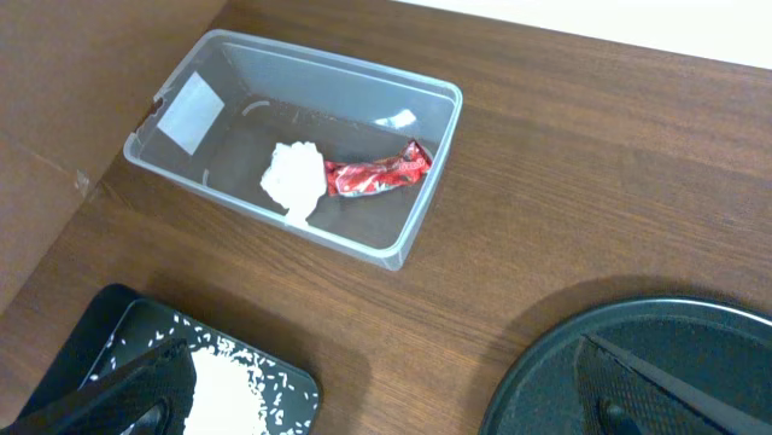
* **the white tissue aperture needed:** 7.1 centimeters
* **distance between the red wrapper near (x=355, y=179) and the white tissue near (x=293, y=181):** 7.1 centimeters
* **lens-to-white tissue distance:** 44.4 centimeters
